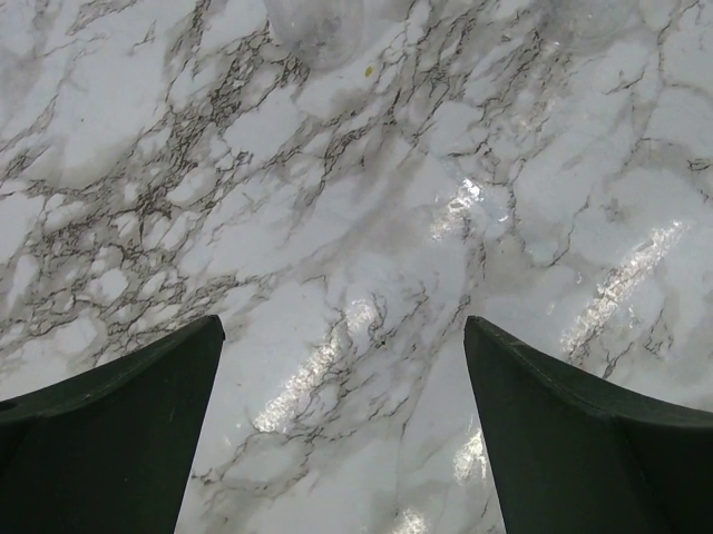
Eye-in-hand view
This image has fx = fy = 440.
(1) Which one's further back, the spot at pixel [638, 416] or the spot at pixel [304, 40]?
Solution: the spot at pixel [304, 40]
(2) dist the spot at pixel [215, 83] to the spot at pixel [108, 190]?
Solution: around 11.2 cm
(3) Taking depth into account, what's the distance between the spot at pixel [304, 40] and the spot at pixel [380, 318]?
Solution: around 21.1 cm
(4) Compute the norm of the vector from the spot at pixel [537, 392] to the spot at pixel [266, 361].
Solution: around 22.8 cm
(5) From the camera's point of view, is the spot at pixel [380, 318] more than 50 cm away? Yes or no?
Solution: no
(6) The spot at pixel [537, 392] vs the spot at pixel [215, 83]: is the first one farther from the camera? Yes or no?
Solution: no
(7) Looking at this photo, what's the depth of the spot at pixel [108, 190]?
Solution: around 32.1 cm
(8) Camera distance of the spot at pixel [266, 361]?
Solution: around 29.2 cm
